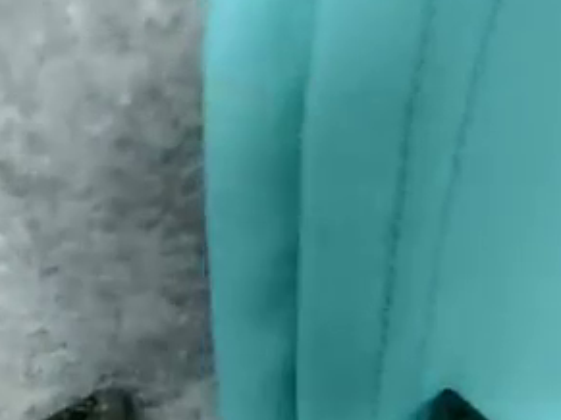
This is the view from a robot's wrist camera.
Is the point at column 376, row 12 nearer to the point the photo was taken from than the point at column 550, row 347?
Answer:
Yes.
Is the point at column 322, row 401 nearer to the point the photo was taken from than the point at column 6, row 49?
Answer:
No.
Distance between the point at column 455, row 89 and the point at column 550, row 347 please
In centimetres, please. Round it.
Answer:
They're about 4 cm apart.
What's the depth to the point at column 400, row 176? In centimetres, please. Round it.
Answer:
Somewhere near 10 cm.
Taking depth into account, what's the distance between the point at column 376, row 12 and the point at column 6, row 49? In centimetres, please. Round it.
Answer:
4 cm
